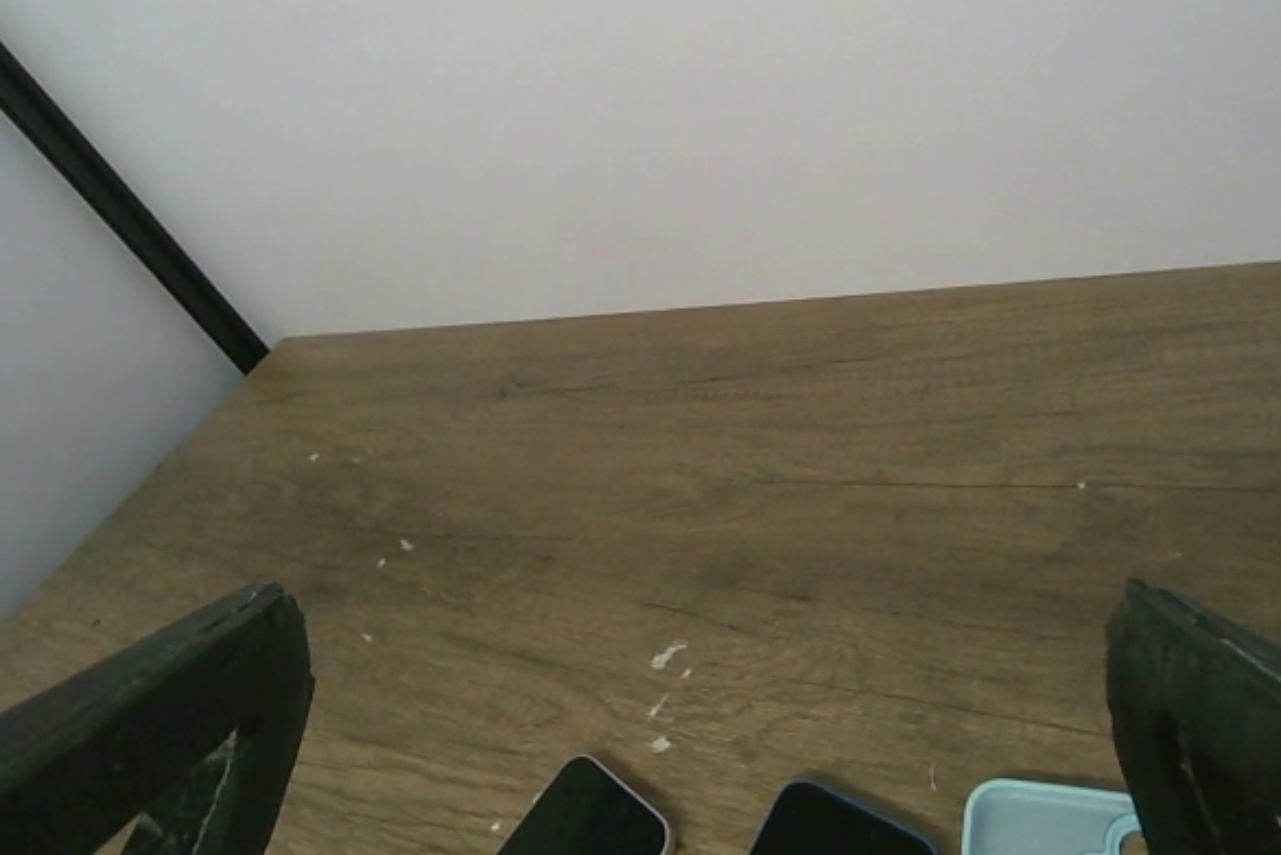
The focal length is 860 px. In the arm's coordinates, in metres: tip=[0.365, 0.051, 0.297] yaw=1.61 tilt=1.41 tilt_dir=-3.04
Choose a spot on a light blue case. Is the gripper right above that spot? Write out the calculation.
Light blue case: at (1013, 816)
Going straight down, the gripper lands: below the image
Error right in the image: about 0.022 m
Error up in the image: about 0.101 m
Image right, in the arm's axes = (cos(yaw), sin(yaw)) = (cos(1.61), sin(1.61)) = (-0.039, 0.999)
Image up, in the arm's axes = (-sin(yaw), cos(yaw)) = (-0.999, -0.039)
Move = error right * image right + error up * image up = 0.022 * (-0.039, 0.999) + 0.101 * (-0.999, -0.039) = (-0.102, 0.018) m
New position = tip + move = (0.365, 0.051) + (-0.102, 0.018) = (0.263, 0.069) m
Distance to move = sqrt((-0.102)^2 + 0.018^2) = 0.104 m
Lined up (within 0.02 m)? 0.104 >= 0.02, so no
